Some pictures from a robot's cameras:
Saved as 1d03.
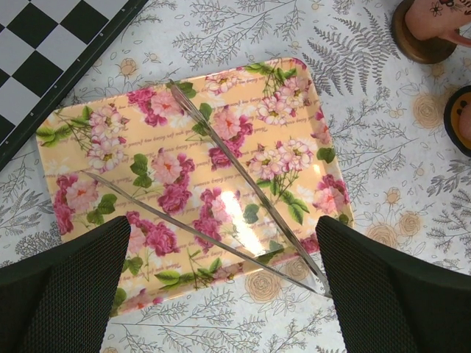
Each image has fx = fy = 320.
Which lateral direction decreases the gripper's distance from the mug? right
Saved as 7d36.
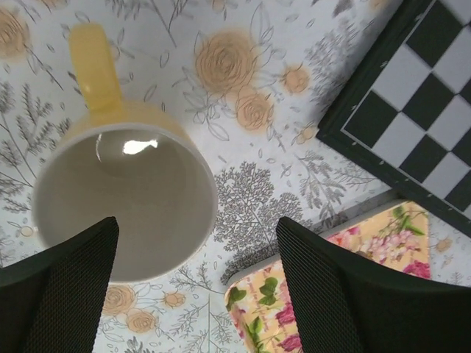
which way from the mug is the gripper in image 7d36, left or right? right
